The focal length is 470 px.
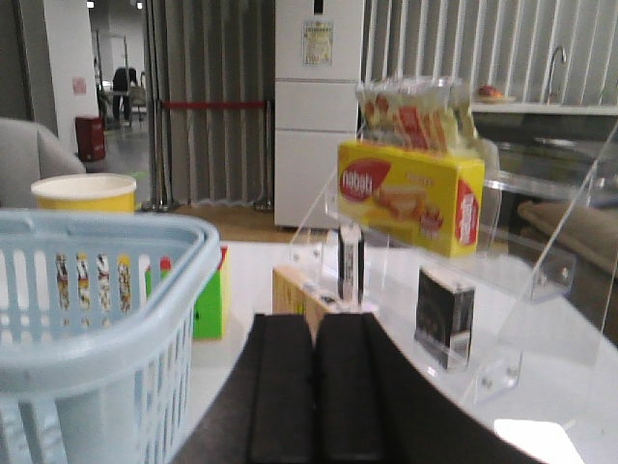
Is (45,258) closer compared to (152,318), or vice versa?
(152,318)

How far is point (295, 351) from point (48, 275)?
16.11 inches

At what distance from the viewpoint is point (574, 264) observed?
15.62 inches

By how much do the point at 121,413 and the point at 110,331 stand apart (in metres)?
0.057

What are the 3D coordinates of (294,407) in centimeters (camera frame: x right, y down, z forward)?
(-0.2, 3.1, 8.0)

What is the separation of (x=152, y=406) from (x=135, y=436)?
2.7 cm

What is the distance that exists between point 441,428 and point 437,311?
0.351 metres

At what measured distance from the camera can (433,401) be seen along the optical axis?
0.079 m

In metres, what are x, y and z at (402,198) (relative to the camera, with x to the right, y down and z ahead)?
(0.102, -0.023, 0.504)

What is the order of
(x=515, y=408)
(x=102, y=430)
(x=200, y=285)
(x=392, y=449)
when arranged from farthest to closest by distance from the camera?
1. (x=515, y=408)
2. (x=200, y=285)
3. (x=102, y=430)
4. (x=392, y=449)

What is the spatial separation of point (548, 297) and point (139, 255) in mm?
349

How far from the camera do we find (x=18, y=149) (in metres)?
1.528

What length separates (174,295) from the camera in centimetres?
28.4

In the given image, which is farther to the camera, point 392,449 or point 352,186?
point 352,186

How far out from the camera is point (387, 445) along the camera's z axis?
7.4cm

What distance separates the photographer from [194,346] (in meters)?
0.578

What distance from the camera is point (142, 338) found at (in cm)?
24.7

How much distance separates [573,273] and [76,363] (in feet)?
1.220

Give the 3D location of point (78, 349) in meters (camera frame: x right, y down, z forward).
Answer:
(-0.108, 0.061, 0.227)

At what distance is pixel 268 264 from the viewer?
0.835 m

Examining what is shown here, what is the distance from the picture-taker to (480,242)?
18.70 inches

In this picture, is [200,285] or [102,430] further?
[200,285]

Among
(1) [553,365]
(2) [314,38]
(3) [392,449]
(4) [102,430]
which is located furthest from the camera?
(2) [314,38]
